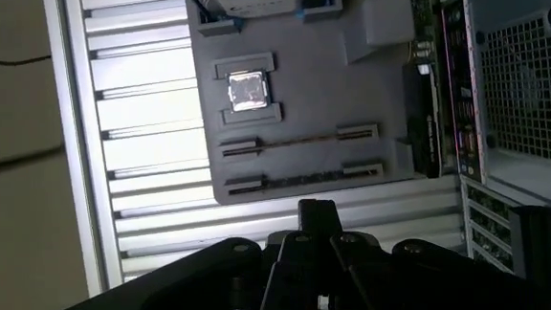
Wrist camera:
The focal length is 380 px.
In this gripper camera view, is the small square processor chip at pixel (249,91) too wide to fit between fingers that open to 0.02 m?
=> Yes.
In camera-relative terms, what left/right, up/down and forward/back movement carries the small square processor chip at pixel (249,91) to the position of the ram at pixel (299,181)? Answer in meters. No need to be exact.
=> 0.05 right, 0.08 down and 0.01 forward
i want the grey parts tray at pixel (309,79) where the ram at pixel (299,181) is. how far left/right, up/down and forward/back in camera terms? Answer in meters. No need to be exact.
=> 0.01 left, 0.10 down and 0.00 forward
